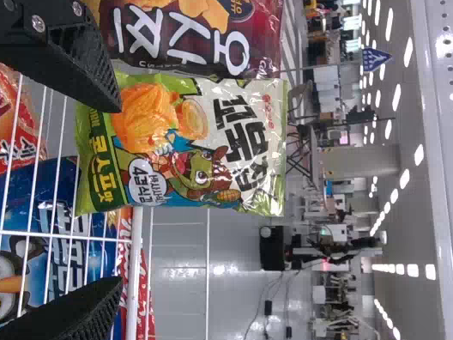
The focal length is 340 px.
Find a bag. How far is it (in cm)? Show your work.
Location: (189, 142)
Edge pixels: (76, 143), (284, 144)
Apparent size = sqrt((284 - 76)**2 + (144 - 143)**2) = 208 px
Physical size ~ 22.6 cm
Depth = focal length * physical size / apparent size = 340 * 22.6 / 208 = 36.9 cm
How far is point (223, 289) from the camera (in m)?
3.01
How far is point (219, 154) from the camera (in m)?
0.36
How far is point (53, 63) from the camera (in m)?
0.11
